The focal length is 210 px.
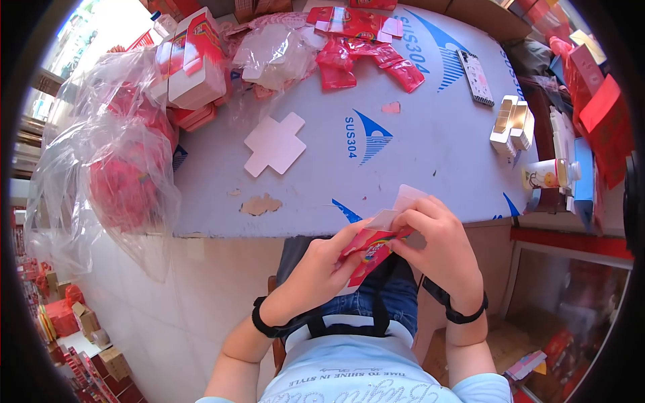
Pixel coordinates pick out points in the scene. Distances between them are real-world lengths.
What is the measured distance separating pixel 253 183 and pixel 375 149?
21.3 cm

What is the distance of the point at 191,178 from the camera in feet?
1.09

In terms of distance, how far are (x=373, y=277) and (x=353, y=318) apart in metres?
0.09

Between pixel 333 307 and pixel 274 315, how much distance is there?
178mm

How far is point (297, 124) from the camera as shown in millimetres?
331

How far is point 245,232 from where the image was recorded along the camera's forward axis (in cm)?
33.2

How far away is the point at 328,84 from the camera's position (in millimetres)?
328

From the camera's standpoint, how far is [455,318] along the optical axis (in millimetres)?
207

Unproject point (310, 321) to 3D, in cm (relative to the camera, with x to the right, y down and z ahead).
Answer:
(-2.8, 21.8, 34.0)

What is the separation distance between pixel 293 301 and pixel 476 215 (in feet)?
1.22

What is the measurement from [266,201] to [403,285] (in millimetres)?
353

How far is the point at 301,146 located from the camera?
1.087ft

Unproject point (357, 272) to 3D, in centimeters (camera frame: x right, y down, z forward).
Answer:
(4.8, 10.2, 29.6)

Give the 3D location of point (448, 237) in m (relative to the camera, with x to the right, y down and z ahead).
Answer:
(0.120, 0.032, 0.173)

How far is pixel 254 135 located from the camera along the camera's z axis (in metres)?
0.33

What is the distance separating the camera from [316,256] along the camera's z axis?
0.695ft

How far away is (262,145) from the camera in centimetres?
32.9

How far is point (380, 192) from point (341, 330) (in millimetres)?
256
